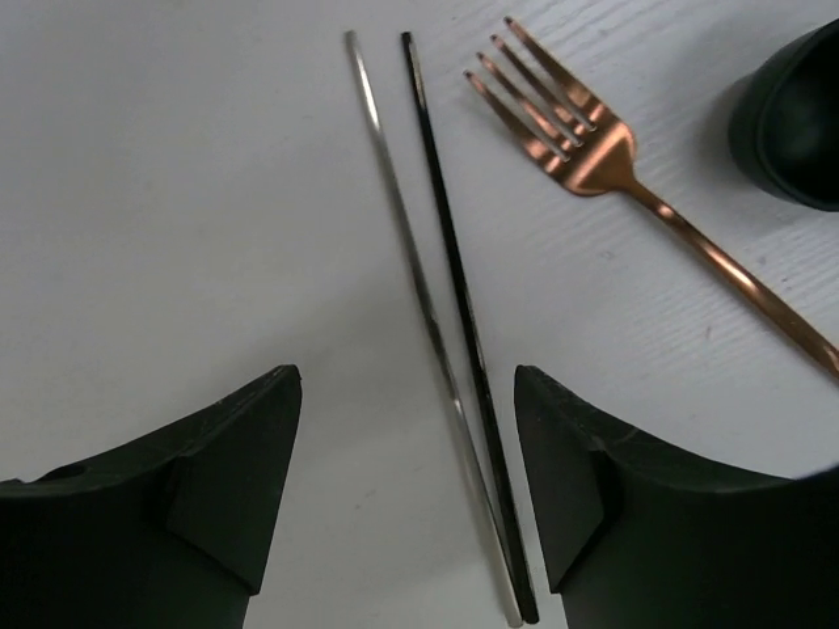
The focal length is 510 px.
Operator: Would shifting the black spoon at (793, 118) a little to the right in the picture bring it closer to the copper fork at (584, 138) there? Return JSON.
Robot: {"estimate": "no"}
Operator: If the copper fork at (584, 138) were pushed directly toward the centre of the photo, which way would it move in the image, left or right? Return JSON.
Robot: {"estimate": "left"}
Operator: Should the operator aim the camera further left or right to push the black spoon at (793, 118) out of the frame sooner? Return JSON.
Robot: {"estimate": "left"}
